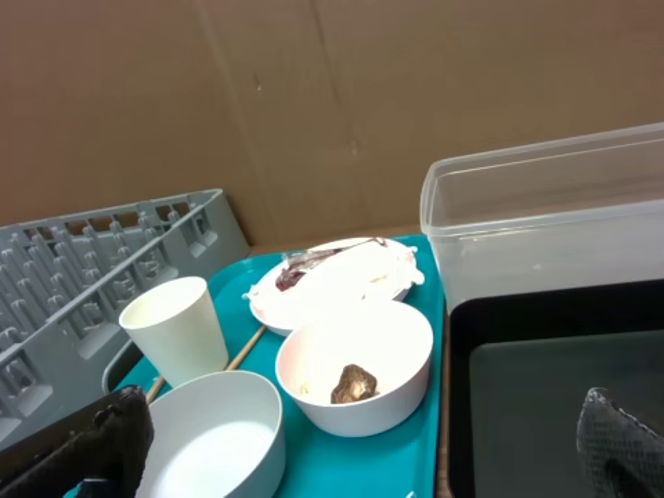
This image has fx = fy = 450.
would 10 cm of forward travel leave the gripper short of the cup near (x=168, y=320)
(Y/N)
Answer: Y
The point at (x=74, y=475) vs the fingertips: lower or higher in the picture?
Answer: lower
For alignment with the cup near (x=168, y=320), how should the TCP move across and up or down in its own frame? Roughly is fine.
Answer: 16 cm left and 13 cm down
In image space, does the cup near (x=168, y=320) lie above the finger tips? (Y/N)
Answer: Y
